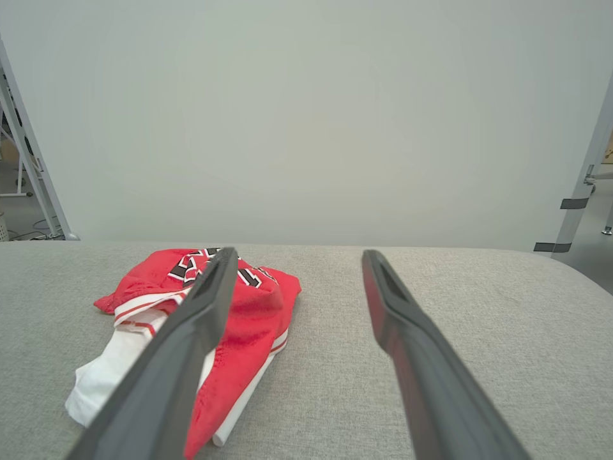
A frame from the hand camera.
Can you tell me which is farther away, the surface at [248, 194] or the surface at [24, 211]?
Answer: The surface at [24, 211].
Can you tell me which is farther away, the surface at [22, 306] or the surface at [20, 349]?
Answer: The surface at [22, 306].
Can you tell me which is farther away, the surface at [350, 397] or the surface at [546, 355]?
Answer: The surface at [546, 355].
